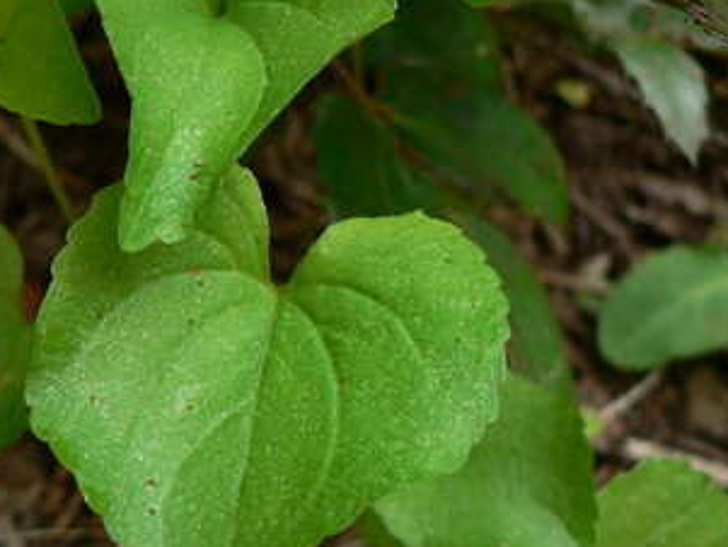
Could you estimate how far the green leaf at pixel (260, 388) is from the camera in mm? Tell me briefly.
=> The depth is 193 millimetres.
